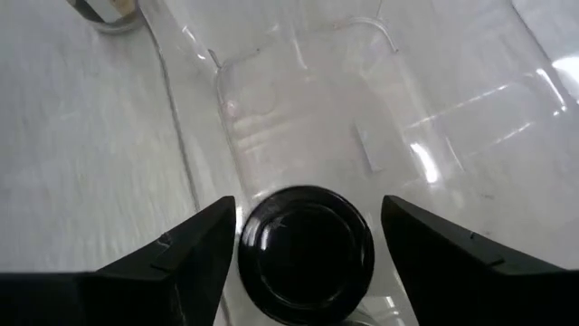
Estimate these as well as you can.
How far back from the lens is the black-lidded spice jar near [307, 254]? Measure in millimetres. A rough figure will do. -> The black-lidded spice jar near [307, 254] sits about 100 mm away.
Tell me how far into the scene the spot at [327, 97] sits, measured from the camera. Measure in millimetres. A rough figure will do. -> Maybe 223 mm.
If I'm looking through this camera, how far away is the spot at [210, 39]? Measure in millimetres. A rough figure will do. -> Around 241 mm.
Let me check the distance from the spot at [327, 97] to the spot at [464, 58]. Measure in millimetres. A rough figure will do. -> They're about 112 mm apart.
